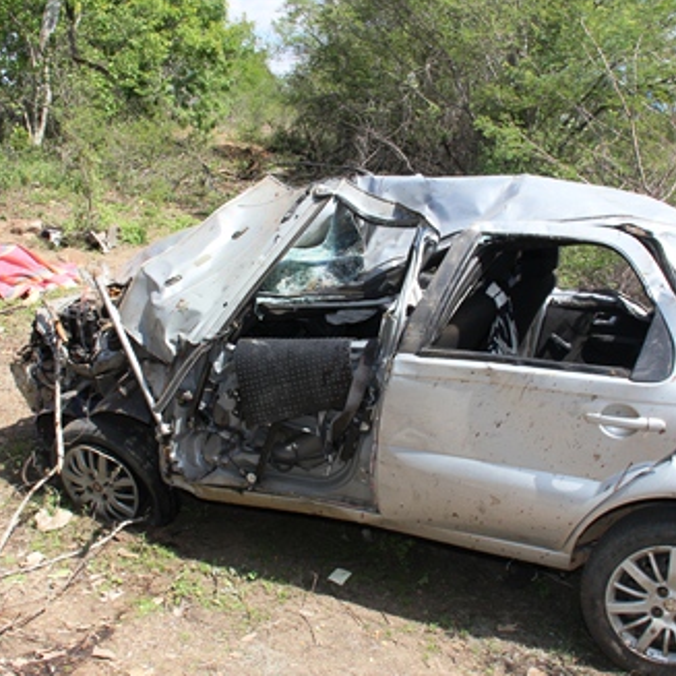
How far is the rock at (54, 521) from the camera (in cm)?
448.8
